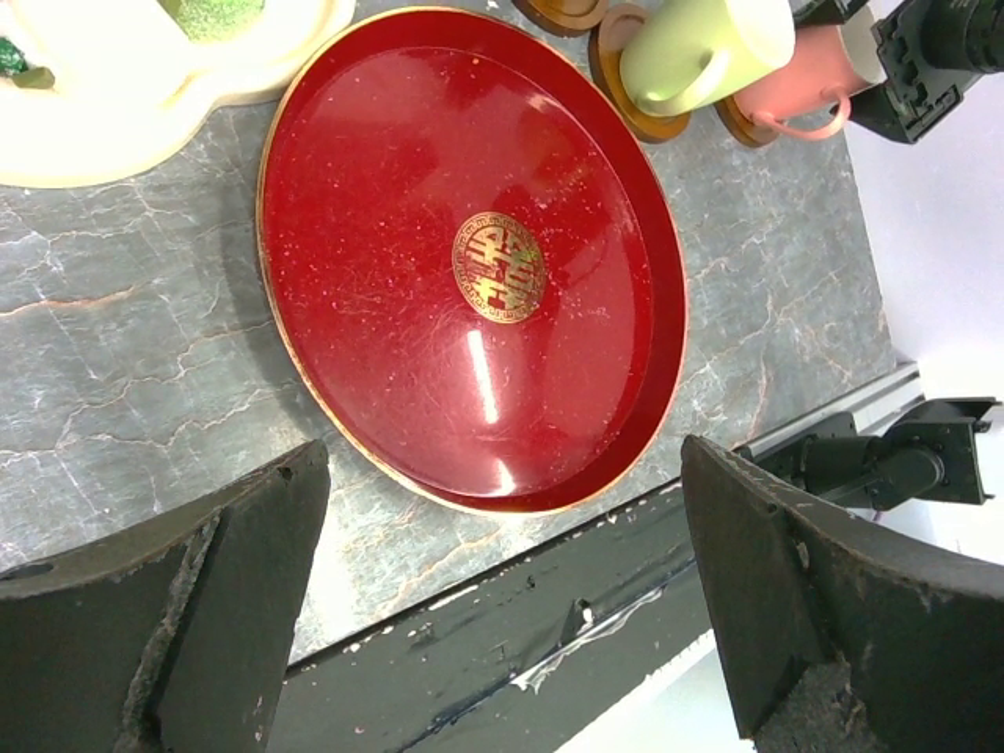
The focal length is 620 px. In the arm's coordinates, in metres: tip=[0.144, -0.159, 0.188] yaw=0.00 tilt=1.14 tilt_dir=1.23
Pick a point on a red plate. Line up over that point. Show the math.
Red plate: pixel (472, 265)
Where the gripper would land: (283, 471)
Gap right in the picture ~ 0.103 m
Gap up in the picture ~ 0.124 m
Picture right, in the arm's axes = (cos(yaw), sin(yaw)) = (cos(0.00), sin(0.00)) = (1.000, 0.000)
Picture up, in the arm's axes = (-sin(yaw), cos(yaw)) = (0.000, 1.000)
Move = gap right * picture right + gap up * picture up = 0.103 * (1.000, 0.000) + 0.124 * (0.000, 1.000) = (0.103, 0.124) m
Goal = tip + move = (0.144, -0.159) + (0.103, 0.124) = (0.247, -0.035) m
Length of the move = sqrt(0.103**2 + 0.124**2) = 0.161 m
Lined up to begin with (within 0.02 m)? 0.161 >= 0.02, so no
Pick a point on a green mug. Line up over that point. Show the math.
Green mug: pixel (698, 50)
Where the gripper would land: (283, 471)
Gap right in the picture ~ 0.227 m
Gap up in the picture ~ 0.276 m
Picture right, in the arm's axes = (cos(yaw), sin(yaw)) = (cos(0.00), sin(0.00)) = (1.000, 0.000)
Picture up, in the arm's axes = (-sin(yaw), cos(yaw)) = (0.000, 1.000)
Move = gap right * picture right + gap up * picture up = 0.227 * (1.000, 0.000) + 0.276 * (0.000, 1.000) = (0.227, 0.276) m
Goal = tip + move = (0.144, -0.159) + (0.227, 0.276) = (0.371, 0.117) m
Length of the move = sqrt(0.227**2 + 0.276**2) = 0.357 m
Lined up to begin with (within 0.02 m)? 0.357 >= 0.02, so no
